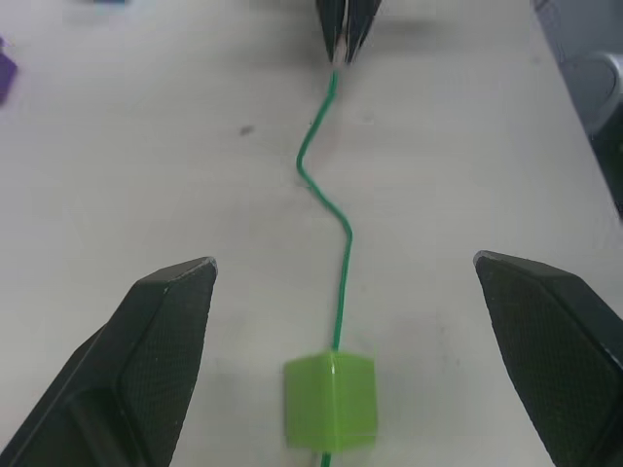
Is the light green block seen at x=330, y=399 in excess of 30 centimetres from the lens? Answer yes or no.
No

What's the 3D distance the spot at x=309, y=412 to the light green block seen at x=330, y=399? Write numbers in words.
One centimetre

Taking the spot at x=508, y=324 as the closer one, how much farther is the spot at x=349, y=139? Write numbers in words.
Ten centimetres

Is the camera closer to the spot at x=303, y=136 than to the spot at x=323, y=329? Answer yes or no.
No

